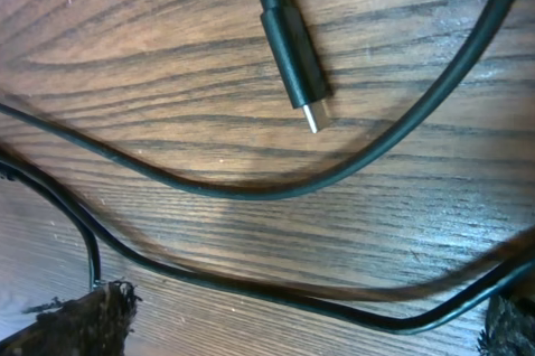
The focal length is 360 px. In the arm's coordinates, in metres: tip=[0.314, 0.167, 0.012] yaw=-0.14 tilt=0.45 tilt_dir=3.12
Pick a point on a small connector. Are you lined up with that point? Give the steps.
Small connector: at (285, 29)
Going straight down, the gripper lands at: (346, 251)
Error right in the image ≈ -0.015 m
Error up in the image ≈ 0.066 m
Image right, in the arm's axes = (cos(yaw), sin(yaw)) = (cos(-0.14), sin(-0.14)) = (0.990, -0.140)
Image up, in the arm's axes = (-sin(yaw), cos(yaw)) = (0.140, 0.990)
Move = error right × image right + error up × image up = -0.015 × (0.990, -0.140) + 0.066 × (0.140, 0.990) = (-0.006, 0.067) m
Target = tip + move = (0.314, 0.167) + (-0.006, 0.067) = (0.308, 0.234) m
Distance to move = √((-0.006)² + 0.067²) = 0.067 m
Lined up (within 0.02 m)? 0.067 ≥ 0.02, so no
